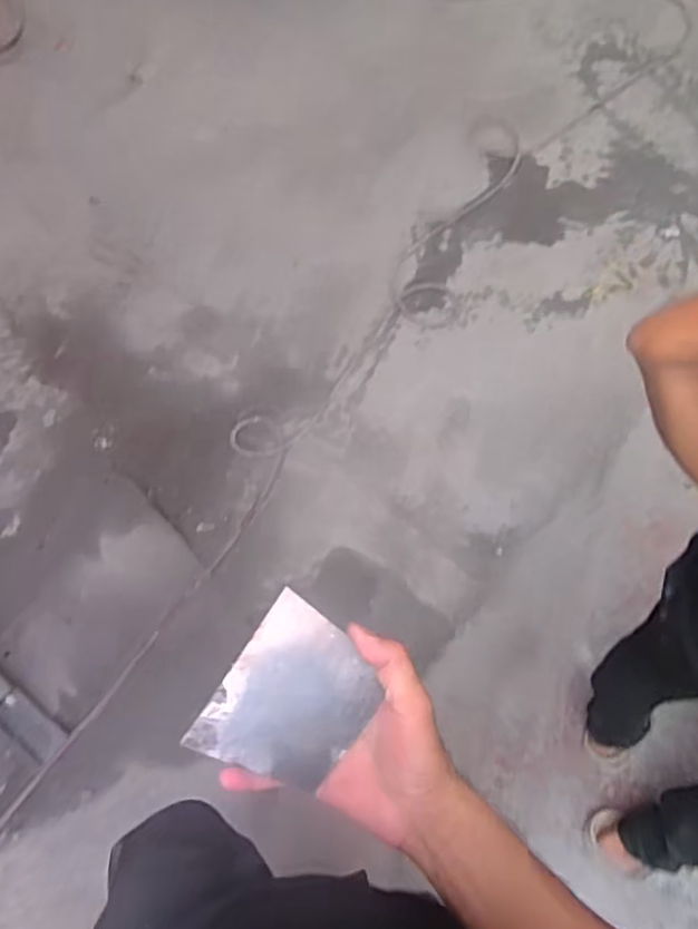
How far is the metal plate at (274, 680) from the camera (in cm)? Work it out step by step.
Endpoints: (313, 606), (209, 758)
True size ≈ 12.3 cm
Apparent size = √((313 − 209)² + (758 − 606)²) = 184 px
Focal length ≈ 710 px
Distance = focal length × true size ÷ apparent size = 710 × 12.3 ÷ 184 = 47.5 cm
